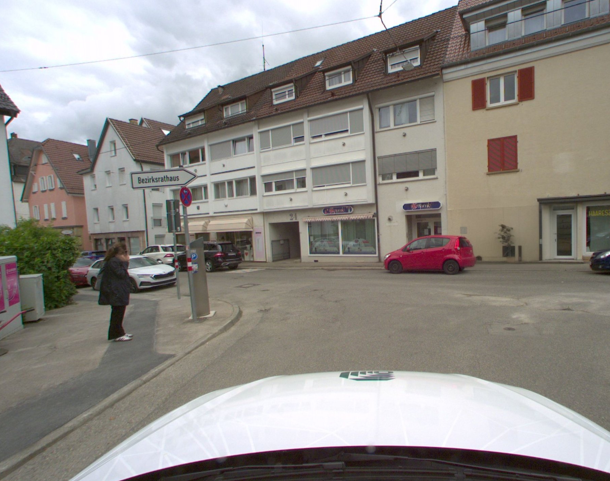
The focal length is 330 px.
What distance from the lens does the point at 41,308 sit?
29.9 feet

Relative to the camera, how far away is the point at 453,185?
1519cm

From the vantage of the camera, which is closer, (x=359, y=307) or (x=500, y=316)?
(x=500, y=316)

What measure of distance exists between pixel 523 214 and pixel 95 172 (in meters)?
37.0

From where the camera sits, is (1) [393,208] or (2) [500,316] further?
(1) [393,208]

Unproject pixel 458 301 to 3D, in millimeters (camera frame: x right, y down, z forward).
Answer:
(3749, 1481, 7462)

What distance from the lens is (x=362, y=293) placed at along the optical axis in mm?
9700

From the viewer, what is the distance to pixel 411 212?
16.6 metres

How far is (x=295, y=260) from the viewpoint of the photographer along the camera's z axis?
2153cm

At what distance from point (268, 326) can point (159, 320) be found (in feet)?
8.23

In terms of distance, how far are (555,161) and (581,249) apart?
3.85m

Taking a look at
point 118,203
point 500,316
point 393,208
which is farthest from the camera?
point 118,203

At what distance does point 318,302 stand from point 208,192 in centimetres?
1835

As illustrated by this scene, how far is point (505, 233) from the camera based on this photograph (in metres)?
14.2

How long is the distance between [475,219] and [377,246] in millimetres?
5360

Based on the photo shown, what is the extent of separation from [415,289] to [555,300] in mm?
3687

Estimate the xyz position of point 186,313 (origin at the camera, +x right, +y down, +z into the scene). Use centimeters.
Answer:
(-275, 176, 856)

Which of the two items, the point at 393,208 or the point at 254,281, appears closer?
the point at 254,281

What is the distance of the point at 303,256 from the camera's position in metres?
21.1

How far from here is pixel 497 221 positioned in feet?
47.2

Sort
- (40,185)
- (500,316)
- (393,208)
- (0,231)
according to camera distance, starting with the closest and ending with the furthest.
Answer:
1. (500,316)
2. (0,231)
3. (393,208)
4. (40,185)

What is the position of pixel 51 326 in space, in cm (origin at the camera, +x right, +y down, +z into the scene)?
(-544, 189, 830)

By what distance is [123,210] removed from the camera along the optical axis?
3359 centimetres
